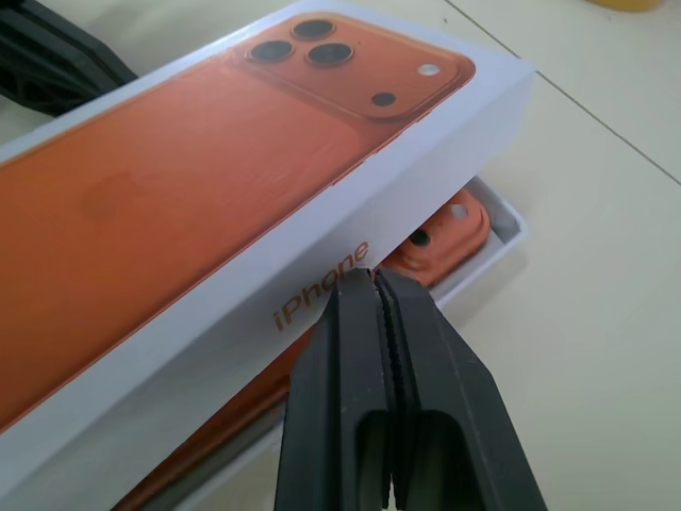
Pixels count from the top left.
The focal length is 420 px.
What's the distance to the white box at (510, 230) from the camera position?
16.8 cm.
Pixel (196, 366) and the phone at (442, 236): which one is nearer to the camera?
Pixel (196, 366).
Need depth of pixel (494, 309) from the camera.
15.6 cm.
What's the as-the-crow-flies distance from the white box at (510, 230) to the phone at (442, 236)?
4.2 cm.
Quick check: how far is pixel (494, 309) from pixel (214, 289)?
11.3 cm.
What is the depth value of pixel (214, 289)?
8.2 cm.
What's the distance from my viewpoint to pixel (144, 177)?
10.4 cm.
